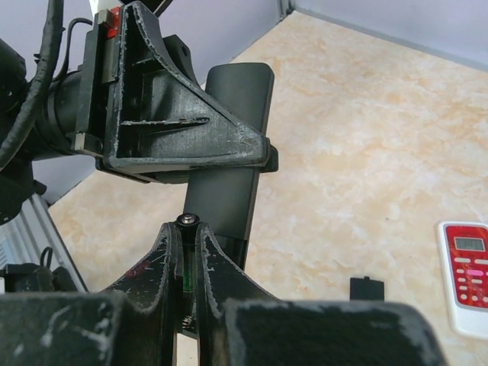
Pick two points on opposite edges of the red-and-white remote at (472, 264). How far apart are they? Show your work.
Physical size ≈ 13.1 cm
Edges: (464, 222), (486, 339)
Size in the image = √((486 - 464)² + (339 - 222)²) = 119 px
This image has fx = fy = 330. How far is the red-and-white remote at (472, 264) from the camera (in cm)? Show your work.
Depth = focal length × physical size / size in the image = 330 × 13.1 / 119 = 36.3 cm
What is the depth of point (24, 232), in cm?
64.4
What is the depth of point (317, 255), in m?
0.449
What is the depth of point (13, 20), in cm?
50.6
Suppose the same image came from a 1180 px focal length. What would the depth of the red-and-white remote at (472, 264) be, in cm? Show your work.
Depth = focal length × physical size / size in the image = 1180 × 13.1 / 119 = 129.9 cm
